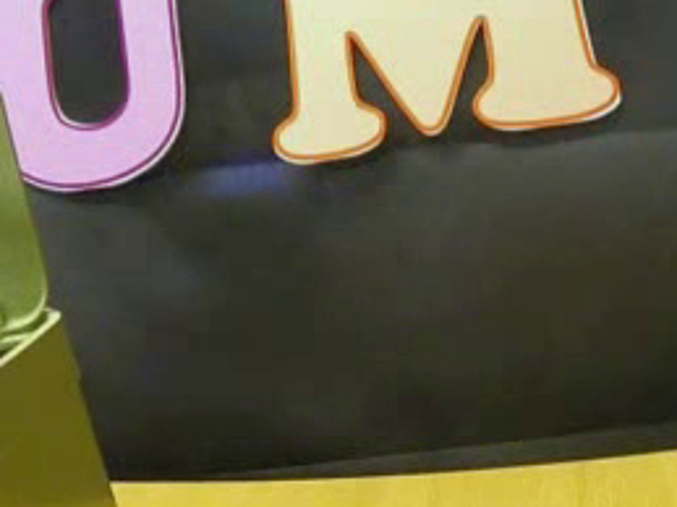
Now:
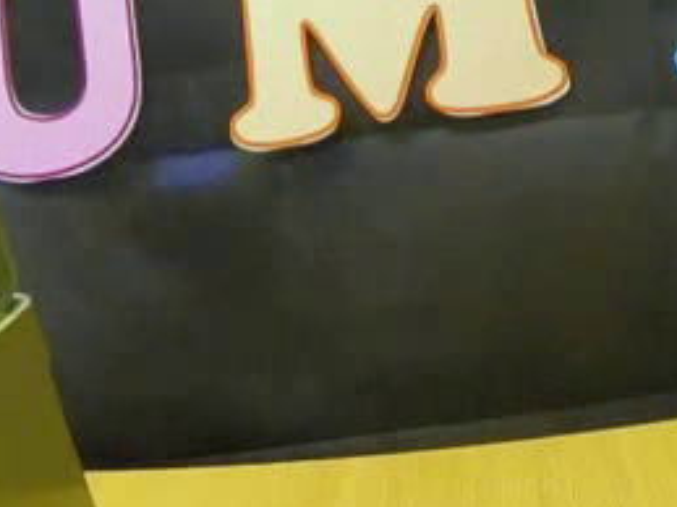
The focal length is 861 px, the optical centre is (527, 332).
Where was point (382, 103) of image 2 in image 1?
[429, 115]
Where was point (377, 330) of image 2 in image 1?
[423, 348]
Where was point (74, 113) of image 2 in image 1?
[116, 123]
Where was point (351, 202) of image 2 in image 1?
[397, 216]
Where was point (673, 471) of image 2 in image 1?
out of view
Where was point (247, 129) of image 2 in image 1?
[290, 141]
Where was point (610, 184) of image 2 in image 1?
[662, 200]
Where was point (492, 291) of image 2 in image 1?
[541, 309]
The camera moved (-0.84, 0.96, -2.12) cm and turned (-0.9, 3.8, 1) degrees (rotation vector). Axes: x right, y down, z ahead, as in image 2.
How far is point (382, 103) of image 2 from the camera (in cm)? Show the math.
Same point in image 1: (429, 115)
Lens distortion: too large to triangulate
Depth ≈ 82.3 cm
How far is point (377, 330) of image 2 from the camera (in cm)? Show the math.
Same point in image 1: (423, 348)
Lens distortion: small
Corrected for the turn = (423, 348) rotated by (0.9, -3.8, -1) degrees = (365, 337)
Parallax in x = 365 − 377 = -12 px
Pixels from centre = 365 − 527 = -162 px
Depth = (focal length × move right − pixels from centre × move ahead) ÷ parallax = (861 × (-0.84) − (-162) × (-2.12)) ÷ (-12) = (-723.24 − 343.44) ÷ (-12) = -1066.68 ÷ (-12) = 88.9 cm
